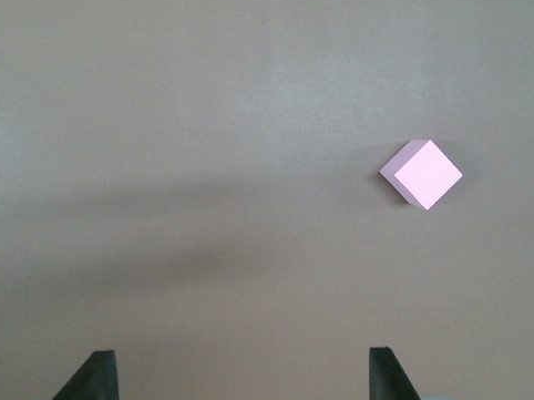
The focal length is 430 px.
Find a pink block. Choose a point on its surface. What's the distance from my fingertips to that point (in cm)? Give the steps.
Where the fingertips would meet: at (244, 354), depth ≈ 16.4 cm
Pink block: at (419, 171), depth ≈ 50.2 cm
Ahead = object depth - fingertip depth = 50.2 - 16.4 = 33.8 cm
Right of the fingertips ≈ 18.2 cm
Down from the fingertips ≈ -9.1 cm
Total distance = √(ahead² + right² + down²) = √(33.8² + 18.2² + (-9.1)²) = 39.5 cm
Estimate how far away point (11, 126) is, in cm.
54.5
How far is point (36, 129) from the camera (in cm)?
54.6
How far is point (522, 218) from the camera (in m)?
0.575
